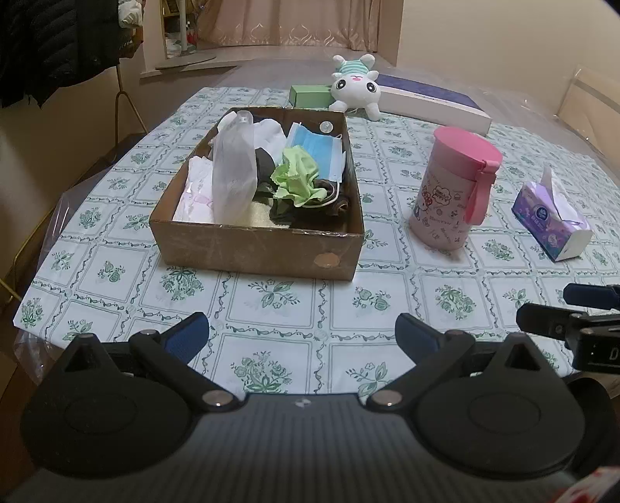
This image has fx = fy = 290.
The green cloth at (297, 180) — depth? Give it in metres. 0.320 m
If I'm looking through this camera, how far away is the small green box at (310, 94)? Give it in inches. 26.6 in
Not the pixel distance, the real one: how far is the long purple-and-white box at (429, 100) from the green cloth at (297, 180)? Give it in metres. 0.578 m
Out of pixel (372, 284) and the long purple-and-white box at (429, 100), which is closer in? pixel (372, 284)
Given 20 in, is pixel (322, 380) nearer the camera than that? yep
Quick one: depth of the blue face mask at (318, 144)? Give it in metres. 0.458 m
